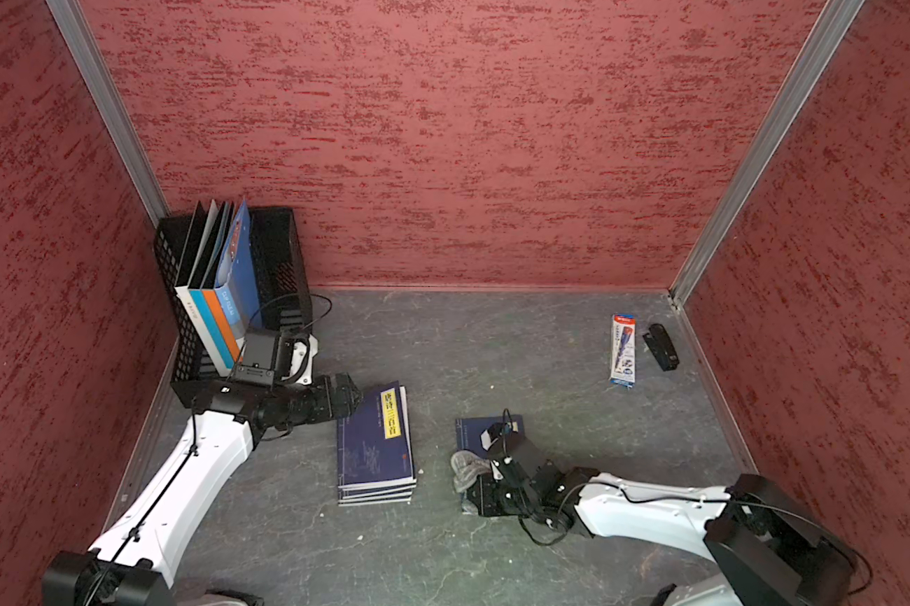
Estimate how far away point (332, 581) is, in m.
0.820
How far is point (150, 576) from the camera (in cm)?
40.8
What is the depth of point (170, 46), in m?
0.839
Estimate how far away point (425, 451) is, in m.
0.970
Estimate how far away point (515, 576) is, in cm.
82.7
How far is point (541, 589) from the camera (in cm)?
81.5
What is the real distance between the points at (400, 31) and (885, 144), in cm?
73.8
